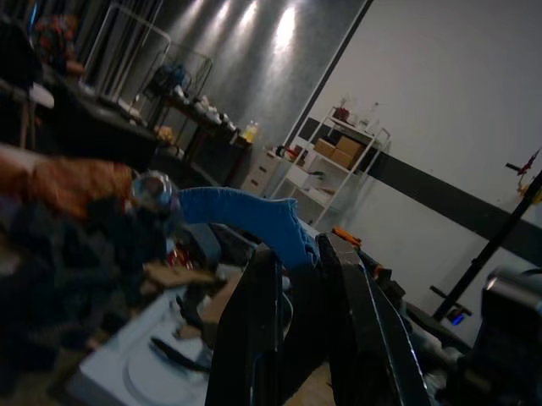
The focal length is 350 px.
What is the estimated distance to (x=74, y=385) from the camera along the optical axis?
238 mm

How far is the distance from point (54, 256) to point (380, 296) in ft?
0.881

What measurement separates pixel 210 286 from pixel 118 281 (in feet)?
0.456

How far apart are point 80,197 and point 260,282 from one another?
350 millimetres

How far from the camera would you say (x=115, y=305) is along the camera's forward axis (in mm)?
298

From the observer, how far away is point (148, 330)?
12.42 inches

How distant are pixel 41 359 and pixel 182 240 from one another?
0.255 metres

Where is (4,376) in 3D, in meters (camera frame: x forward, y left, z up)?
(0.217, 0.172, -0.111)

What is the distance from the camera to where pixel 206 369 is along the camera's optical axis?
0.305m

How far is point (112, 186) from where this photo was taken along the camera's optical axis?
0.405 m

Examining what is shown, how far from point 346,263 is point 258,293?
2.3 centimetres

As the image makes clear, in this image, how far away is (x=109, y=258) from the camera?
307 millimetres

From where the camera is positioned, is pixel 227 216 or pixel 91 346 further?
pixel 91 346

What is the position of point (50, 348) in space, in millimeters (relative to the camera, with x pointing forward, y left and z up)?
(233, 154, -101)

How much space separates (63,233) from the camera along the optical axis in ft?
0.932

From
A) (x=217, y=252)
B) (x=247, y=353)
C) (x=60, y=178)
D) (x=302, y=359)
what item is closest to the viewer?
(x=247, y=353)

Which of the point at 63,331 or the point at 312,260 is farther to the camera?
the point at 63,331

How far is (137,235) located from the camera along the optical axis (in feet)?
1.146

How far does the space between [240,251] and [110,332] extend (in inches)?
9.92

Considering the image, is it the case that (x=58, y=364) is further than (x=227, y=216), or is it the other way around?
(x=58, y=364)

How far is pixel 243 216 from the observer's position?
8.6 centimetres

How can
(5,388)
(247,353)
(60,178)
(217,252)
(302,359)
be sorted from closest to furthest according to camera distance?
(247,353), (302,359), (5,388), (60,178), (217,252)

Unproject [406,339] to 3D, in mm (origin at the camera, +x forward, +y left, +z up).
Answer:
(68, -26, -28)
